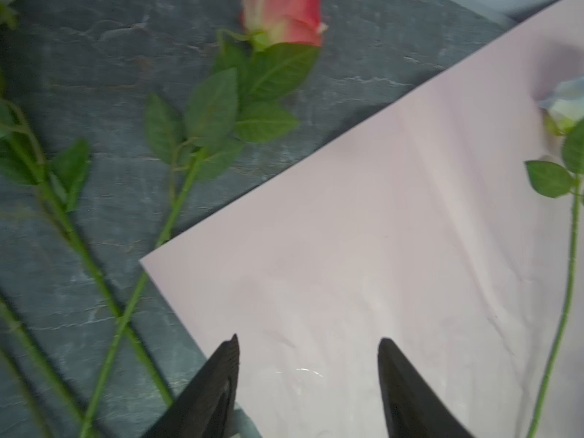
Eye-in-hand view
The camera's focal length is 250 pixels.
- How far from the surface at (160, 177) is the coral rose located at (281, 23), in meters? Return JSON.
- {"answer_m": 0.146}
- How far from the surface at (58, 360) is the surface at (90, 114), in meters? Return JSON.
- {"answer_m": 0.178}
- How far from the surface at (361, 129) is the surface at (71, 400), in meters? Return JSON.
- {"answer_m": 0.320}
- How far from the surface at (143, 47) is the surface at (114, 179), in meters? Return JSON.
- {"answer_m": 0.101}
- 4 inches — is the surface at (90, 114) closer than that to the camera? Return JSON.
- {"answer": false}
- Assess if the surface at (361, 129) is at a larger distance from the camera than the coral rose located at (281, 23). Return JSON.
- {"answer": true}
